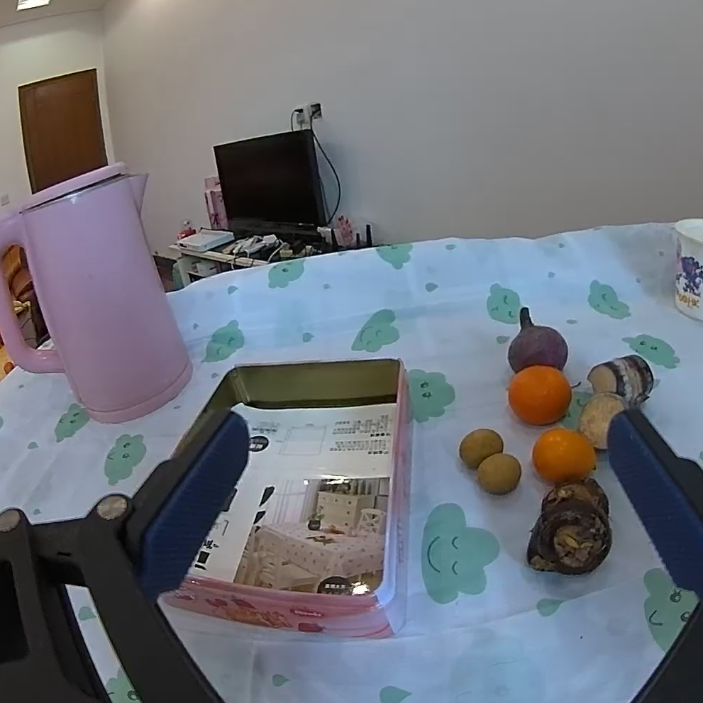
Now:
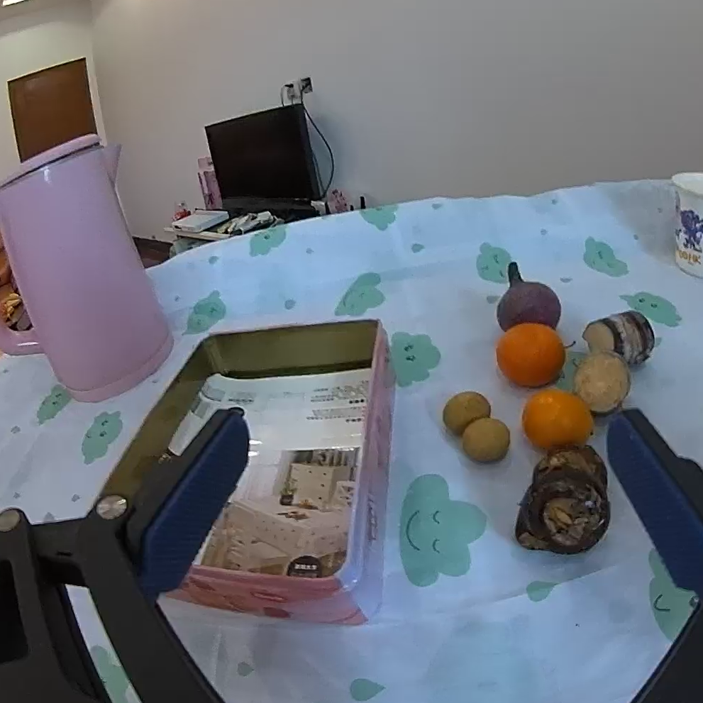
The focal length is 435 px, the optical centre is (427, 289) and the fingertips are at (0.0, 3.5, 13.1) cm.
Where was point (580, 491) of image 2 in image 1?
[586, 520]
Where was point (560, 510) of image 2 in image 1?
[568, 536]
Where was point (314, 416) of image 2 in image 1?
[337, 448]
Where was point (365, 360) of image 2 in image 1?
[384, 396]
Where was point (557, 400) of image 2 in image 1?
[564, 438]
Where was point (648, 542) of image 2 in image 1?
[648, 552]
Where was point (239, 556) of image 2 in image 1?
[270, 576]
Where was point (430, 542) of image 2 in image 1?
[450, 565]
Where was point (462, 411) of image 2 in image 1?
[478, 446]
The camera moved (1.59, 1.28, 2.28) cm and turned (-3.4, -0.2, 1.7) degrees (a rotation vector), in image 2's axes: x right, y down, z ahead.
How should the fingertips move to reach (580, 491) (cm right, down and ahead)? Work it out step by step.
In image 1: (586, 520)
Lens distortion: too large to triangulate
Estimated depth ≈ 16.8 cm
Right of the camera ≈ 6.7 cm
Down from the camera ≈ 8.9 cm
Offset = (right, down, depth) − fingertips = (6.7, 8.9, 16.8) − (0.0, 3.5, 13.1) = (6.7, 5.4, 3.7) cm
If I closed now, would that point be between the fingertips? no
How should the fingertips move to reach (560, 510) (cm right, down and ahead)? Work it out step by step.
In image 1: (568, 536)
Lens distortion: too large to triangulate
Estimated depth ≈ 16.4 cm
Right of the camera ≈ 5.8 cm
Down from the camera ≈ 9.5 cm
Offset = (right, down, depth) − fingertips = (5.8, 9.5, 16.4) − (0.0, 3.5, 13.1) = (5.8, 6.0, 3.3) cm
If I closed now, would that point be between the fingertips? no
